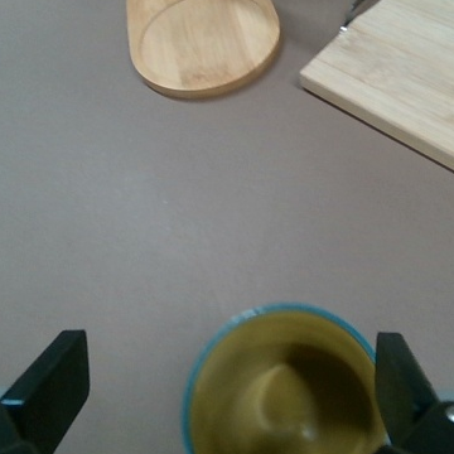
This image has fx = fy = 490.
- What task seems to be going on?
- The gripper seems to be moving in to pick up the yellow container with the blue rim.
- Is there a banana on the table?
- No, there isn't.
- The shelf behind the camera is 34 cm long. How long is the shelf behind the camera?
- 34 cm
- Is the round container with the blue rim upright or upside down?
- Upright
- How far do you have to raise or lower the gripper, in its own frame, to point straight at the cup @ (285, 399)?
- 73 millimetres down
